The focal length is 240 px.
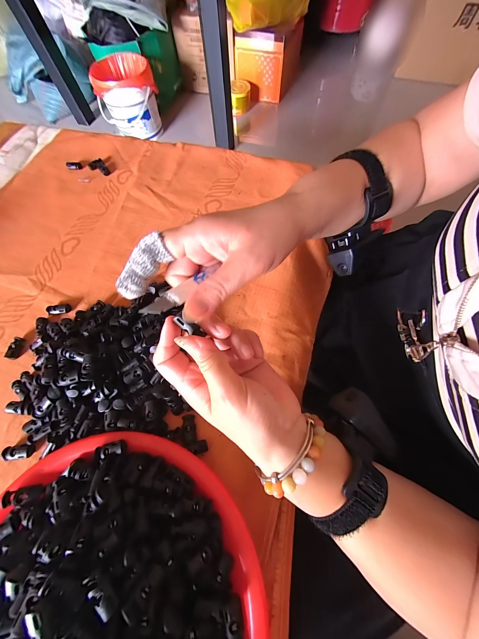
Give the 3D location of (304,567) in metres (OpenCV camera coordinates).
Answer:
(0.058, 0.218, 0.207)

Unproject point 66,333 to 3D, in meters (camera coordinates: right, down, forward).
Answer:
(-0.206, 0.017, 0.281)

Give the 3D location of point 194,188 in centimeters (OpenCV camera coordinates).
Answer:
(-7.6, -22.0, 39.6)

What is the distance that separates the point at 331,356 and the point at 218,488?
242 millimetres

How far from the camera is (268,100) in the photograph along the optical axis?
138.1cm

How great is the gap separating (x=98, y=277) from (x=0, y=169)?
1.097ft

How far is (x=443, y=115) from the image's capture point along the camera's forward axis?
21.3cm

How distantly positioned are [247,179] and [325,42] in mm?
2205

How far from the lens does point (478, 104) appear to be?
17.4 cm

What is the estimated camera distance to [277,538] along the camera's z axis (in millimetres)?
223

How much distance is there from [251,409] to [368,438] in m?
0.122

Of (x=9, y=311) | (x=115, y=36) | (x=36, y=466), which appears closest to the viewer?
(x=36, y=466)

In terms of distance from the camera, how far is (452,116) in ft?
0.673

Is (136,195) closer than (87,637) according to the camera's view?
No

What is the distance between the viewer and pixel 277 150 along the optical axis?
1.612 m

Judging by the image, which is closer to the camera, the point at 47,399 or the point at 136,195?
the point at 47,399

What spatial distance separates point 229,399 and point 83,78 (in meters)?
1.937

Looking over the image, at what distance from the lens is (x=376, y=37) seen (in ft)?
4.823

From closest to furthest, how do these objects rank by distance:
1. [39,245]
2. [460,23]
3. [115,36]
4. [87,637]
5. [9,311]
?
[87,637]
[9,311]
[39,245]
[115,36]
[460,23]

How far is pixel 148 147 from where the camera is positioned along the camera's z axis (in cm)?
43.9

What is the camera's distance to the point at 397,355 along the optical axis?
288mm

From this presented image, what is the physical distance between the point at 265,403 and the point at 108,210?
0.398 m

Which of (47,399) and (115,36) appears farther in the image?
(115,36)
